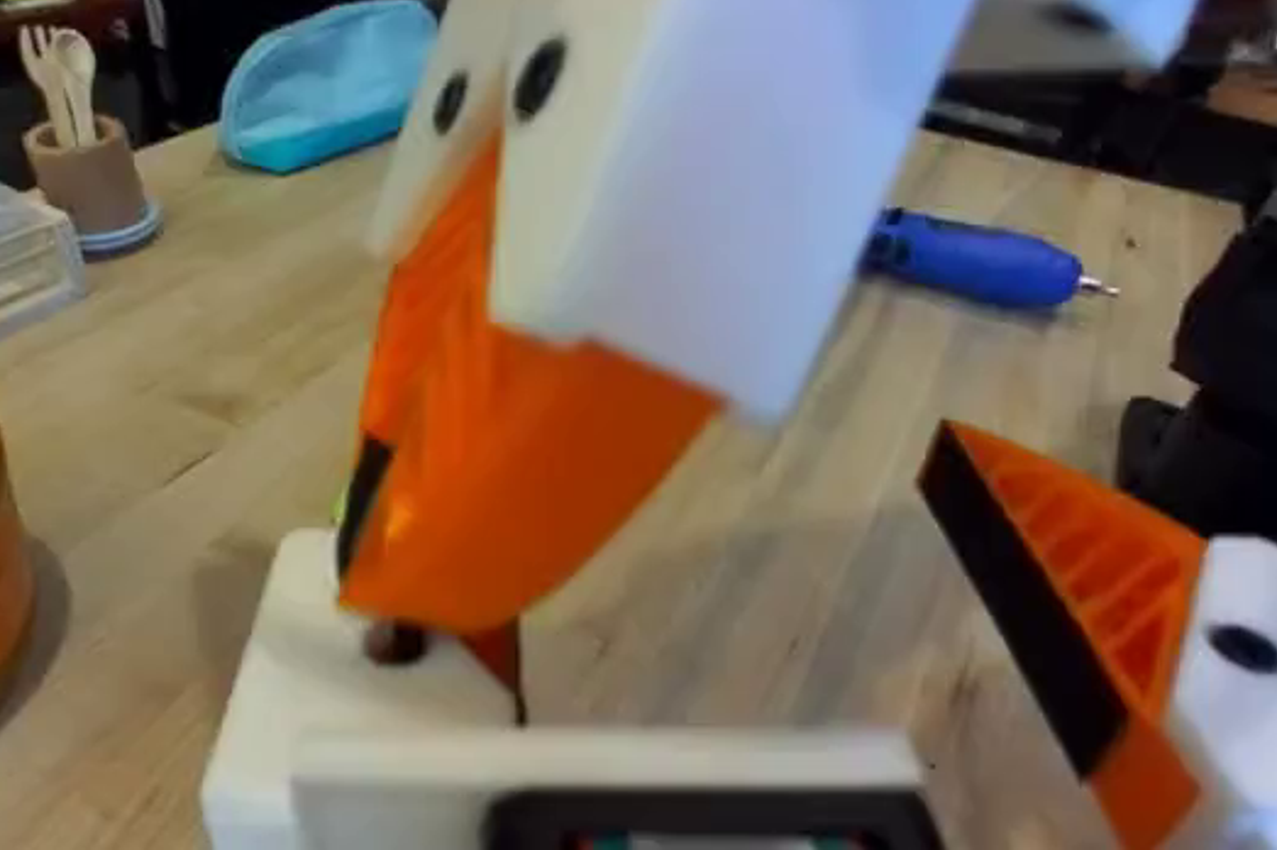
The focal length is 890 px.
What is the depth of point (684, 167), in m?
0.092
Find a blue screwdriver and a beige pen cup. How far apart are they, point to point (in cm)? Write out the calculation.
Blue screwdriver: pixel (990, 265), depth ≈ 56.6 cm
Beige pen cup: pixel (89, 179), depth ≈ 54.0 cm
Difference across the image ≈ 56.4 cm
Depth difference = 56.6 − 54.0 = 2.6 cm
Total distance = √(difference across the image² + depth difference²) = √(56.4² + 2.6²) = 56.5 cm
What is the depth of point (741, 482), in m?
0.434
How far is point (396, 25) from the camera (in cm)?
73.1
